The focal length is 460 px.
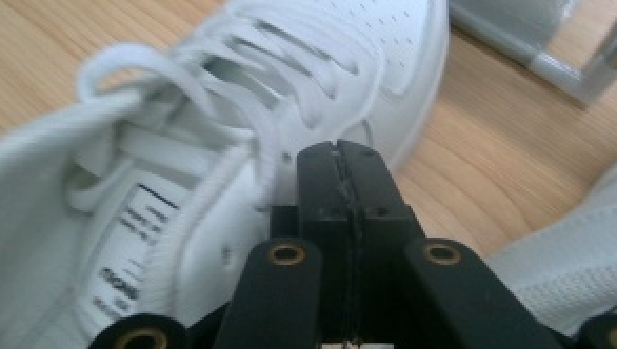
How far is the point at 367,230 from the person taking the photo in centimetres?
8.2

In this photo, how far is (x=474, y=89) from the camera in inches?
9.03

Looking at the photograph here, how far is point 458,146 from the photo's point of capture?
0.707ft

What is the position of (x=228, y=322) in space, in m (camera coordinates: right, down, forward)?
(-0.010, 0.019, 0.059)

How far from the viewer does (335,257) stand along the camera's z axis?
0.271ft

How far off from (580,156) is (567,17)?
0.279 feet

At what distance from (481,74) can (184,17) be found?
0.522 feet

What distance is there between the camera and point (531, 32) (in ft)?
0.786

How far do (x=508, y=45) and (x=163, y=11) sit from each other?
0.183 metres

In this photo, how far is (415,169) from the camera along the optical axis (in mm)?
210

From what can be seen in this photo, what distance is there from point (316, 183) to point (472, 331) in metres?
0.047

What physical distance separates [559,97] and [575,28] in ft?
0.160

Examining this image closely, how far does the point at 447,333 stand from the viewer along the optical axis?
0.058 m

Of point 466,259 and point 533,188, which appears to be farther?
point 533,188

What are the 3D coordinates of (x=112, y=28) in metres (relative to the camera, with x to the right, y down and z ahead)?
(-0.104, -0.078, 0.237)

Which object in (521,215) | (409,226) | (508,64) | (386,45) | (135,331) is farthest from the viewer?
(508,64)

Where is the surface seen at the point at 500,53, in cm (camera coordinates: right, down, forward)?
(10.0, -6.3, 23.9)

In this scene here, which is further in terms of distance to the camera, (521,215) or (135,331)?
(521,215)

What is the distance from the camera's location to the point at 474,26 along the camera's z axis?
0.781 feet

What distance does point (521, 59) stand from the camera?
0.757ft

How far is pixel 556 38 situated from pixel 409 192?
12.4 centimetres

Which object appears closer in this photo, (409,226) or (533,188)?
(409,226)

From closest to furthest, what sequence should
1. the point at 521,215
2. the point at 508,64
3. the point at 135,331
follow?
the point at 135,331 < the point at 521,215 < the point at 508,64
